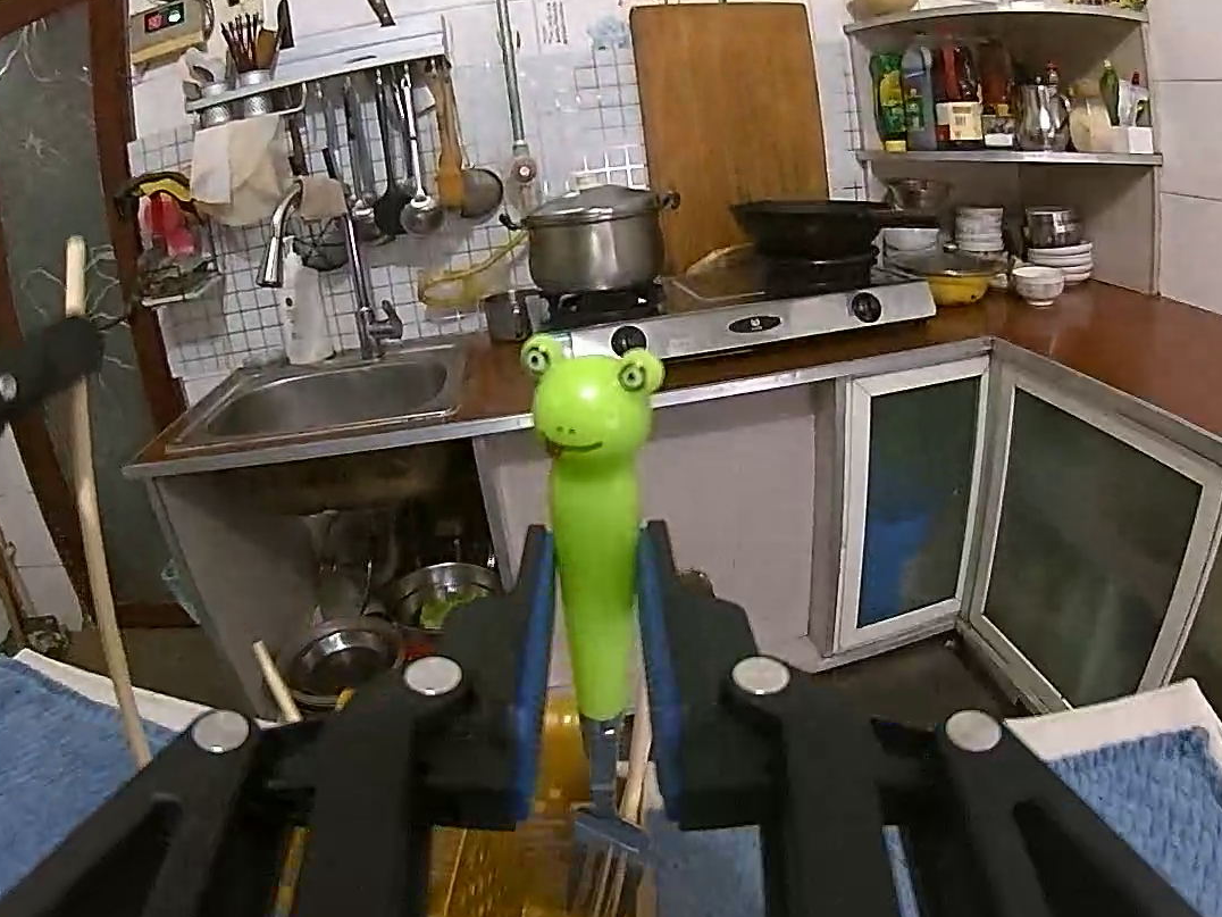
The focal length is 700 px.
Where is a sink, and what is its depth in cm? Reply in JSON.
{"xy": [329, 398], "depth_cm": 121.1}
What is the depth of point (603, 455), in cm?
11.3
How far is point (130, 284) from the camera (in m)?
1.461
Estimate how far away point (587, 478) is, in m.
0.113
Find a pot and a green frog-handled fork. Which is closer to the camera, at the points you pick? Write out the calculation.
Pot: pixel (596, 250), depth ≈ 117.1 cm
Green frog-handled fork: pixel (591, 511), depth ≈ 11.2 cm
Compare the depths: 11.2 < 117.1
Answer: green frog-handled fork
